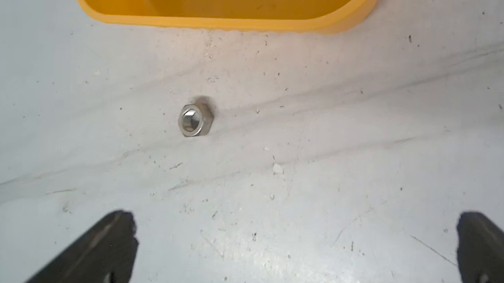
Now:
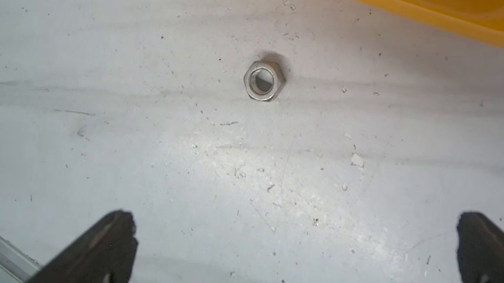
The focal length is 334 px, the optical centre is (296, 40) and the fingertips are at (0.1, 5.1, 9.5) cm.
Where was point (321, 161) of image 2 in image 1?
[250, 178]
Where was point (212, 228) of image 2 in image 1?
[173, 268]
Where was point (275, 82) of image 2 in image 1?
[201, 118]
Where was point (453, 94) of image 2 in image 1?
[339, 89]
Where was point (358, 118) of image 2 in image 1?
[272, 131]
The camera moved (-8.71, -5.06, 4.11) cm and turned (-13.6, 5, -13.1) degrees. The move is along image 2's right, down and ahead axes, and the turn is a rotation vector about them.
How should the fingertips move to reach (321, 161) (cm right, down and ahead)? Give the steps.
Match in image 1: (250, 178)
Lens distortion: small
Corrected for the turn = (250, 178) rotated by (13.6, -5, 13.1) degrees = (204, 78)
Shift in x = 204 - 321 = -117 px
Pixels from centre = 204 - 296 = -92 px
Depth = (focal length * move right - pixels from centre * move ahead) / shift = (334 * (-8.71) - (-92) * 4.11) / (-117) = (-2909.14 - (-378.12)) / (-117) = -2531.02 / (-117) = 21.6 cm
Right of the camera ~ 1.6 cm
Down from the camera ~ 7.3 cm
Offset = (right, down, depth) - fingertips = (1.6, 7.3, 21.6) - (0.1, 5.1, 9.5) = (1.5, 2.2, 12.1) cm
Between the fingers? no
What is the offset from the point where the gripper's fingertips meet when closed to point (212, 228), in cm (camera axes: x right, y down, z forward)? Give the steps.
Match in image 1: (173, 268)
Lens distortion: small
Corrected for the turn = (173, 268) rotated by (13.6, -5, 13.1) degrees = (118, 140)
Shift in x = 118 - 212 = -94 px
Pixels from centre = 118 - 296 = -178 px
Depth = (focal length * move right - pixels from centre * move ahead) / shift = (334 * (-8.71) - (-178) * 4.11) / (-94) = (-2909.14 - (-731.58)) / (-94) = -2177.56 / (-94) = 23.2 cm
Right of the camera ~ -5.8 cm
Down from the camera ~ 12.2 cm
Offset = (right, down, depth) - fingertips = (-5.8, 12.2, 23.2) - (0.1, 5.1, 9.5) = (-5.9, 7.1, 13.7) cm
Between the fingers? no
